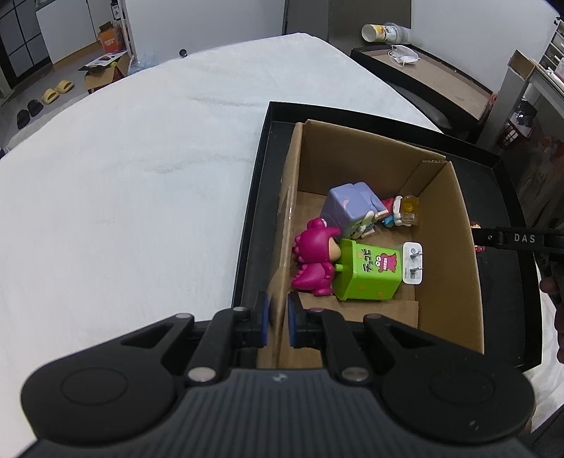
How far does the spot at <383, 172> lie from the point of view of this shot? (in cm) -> 23.0 centimetres
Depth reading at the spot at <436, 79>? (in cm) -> 54.2 centimetres
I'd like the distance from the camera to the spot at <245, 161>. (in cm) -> 30.6 centimetres
